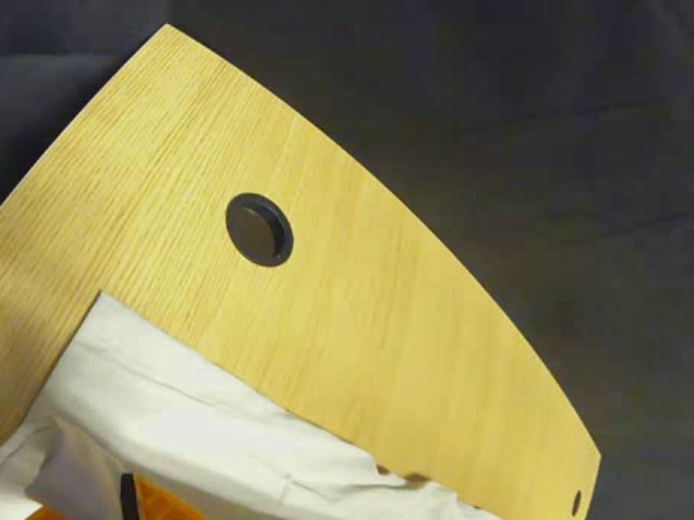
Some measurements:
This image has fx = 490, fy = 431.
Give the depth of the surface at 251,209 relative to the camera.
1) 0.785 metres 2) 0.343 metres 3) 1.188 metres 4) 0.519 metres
2)
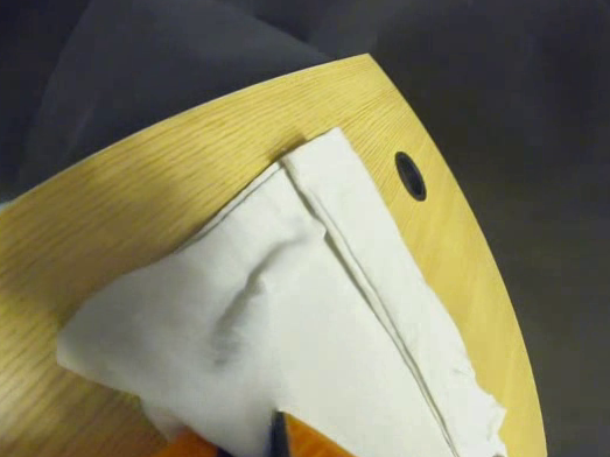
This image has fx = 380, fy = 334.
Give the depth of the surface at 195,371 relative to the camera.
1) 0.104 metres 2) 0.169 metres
1)
